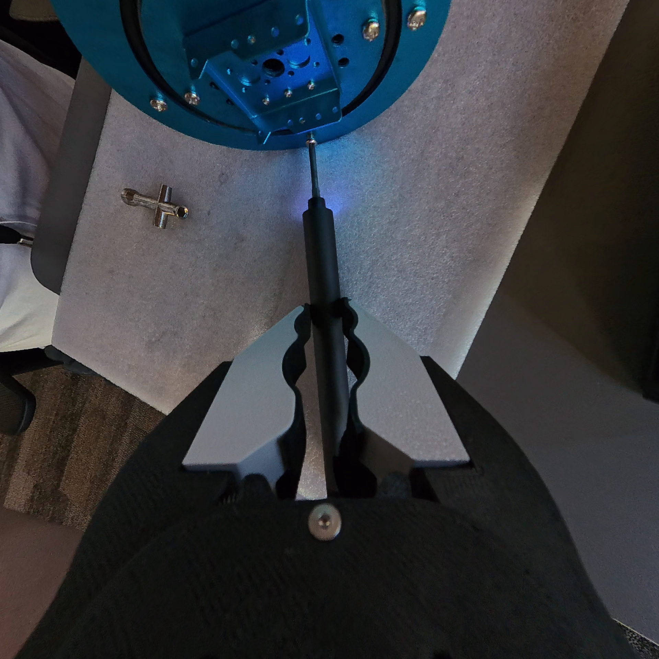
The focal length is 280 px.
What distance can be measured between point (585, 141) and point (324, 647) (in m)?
0.196

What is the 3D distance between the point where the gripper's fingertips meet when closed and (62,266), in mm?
219

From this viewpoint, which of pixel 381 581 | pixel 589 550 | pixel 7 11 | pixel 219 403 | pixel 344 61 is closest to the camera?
pixel 381 581

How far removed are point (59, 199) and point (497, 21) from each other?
0.304 metres

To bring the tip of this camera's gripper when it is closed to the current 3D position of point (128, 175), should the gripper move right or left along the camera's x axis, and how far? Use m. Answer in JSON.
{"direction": "left", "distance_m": 0.137}

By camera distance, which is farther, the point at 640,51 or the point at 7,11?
the point at 7,11

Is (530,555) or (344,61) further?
(344,61)

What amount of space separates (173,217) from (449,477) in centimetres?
20.8

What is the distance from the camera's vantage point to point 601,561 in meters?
0.129

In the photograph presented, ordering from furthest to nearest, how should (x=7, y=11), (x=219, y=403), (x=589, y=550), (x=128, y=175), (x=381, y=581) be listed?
(x=7, y=11)
(x=128, y=175)
(x=589, y=550)
(x=219, y=403)
(x=381, y=581)

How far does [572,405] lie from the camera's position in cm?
13.1

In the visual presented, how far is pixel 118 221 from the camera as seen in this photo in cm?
19.5

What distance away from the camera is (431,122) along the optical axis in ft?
0.461

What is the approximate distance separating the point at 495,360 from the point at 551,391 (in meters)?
0.028

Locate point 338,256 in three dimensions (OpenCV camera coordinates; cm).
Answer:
(0.5, -4.1, 15.5)

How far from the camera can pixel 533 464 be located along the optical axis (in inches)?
5.35

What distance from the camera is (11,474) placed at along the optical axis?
130.5cm

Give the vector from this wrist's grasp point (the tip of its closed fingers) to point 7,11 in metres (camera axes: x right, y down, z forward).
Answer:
(-0.463, -0.446, 0.245)

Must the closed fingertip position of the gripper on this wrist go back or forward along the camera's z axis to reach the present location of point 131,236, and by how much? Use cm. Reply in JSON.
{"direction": "forward", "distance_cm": 3.9}

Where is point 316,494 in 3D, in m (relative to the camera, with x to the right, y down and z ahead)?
(-0.007, 0.096, 0.162)

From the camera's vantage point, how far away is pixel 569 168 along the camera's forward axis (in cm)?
12.9

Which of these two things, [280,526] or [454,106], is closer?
[280,526]

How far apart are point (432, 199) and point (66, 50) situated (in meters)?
0.664

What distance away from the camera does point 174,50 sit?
0.093m

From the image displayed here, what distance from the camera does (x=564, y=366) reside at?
13.2cm

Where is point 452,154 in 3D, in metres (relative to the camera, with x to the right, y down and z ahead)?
(0.062, -0.088, 0.139)

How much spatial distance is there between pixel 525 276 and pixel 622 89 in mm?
88
